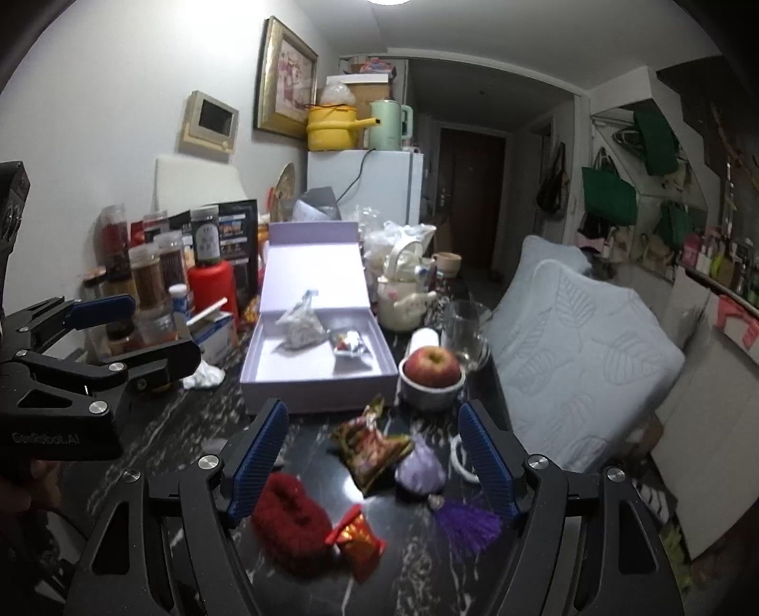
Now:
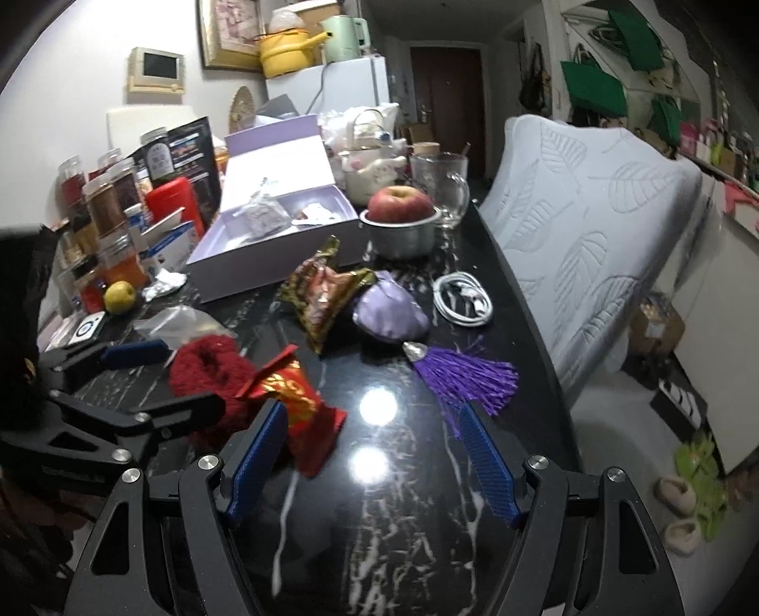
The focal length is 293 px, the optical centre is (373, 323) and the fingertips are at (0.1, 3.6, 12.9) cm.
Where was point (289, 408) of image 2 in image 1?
[360, 548]
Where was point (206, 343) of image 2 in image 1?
[283, 485]
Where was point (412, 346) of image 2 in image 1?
[434, 498]
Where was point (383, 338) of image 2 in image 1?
[415, 492]
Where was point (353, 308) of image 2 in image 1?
[395, 468]
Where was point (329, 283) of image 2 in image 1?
[379, 445]
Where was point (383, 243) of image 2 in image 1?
[414, 397]
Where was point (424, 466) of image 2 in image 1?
[436, 579]
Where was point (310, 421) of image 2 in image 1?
[371, 554]
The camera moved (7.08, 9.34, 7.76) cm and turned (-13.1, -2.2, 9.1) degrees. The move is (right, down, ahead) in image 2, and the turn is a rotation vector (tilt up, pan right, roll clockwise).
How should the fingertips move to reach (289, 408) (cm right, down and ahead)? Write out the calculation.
Match in image 1: (360, 548)
Lens distortion: too large to triangulate
Depth by eye ~ 15.8 cm
Right of the camera ~ -4.8 cm
Down from the camera ~ 4.9 cm
From the fingertips = (right, down, depth) - fingertips = (-4.8, 4.9, 15.8) - (0.1, 3.6, 12.9) = (-4.9, 1.3, 2.9) cm
Between the fingers? no
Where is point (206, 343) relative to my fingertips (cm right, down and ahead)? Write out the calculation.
Match in image 1: (283, 485)
Lens distortion: too large to triangulate
Depth by eye ~ 19.5 cm
Right of the camera ~ -12.6 cm
Down from the camera ~ 1.5 cm
From the fingertips = (right, down, depth) - fingertips = (-12.6, 1.5, 19.5) - (0.1, 3.6, 12.9) = (-12.7, -2.1, 6.6) cm
Between the fingers? no
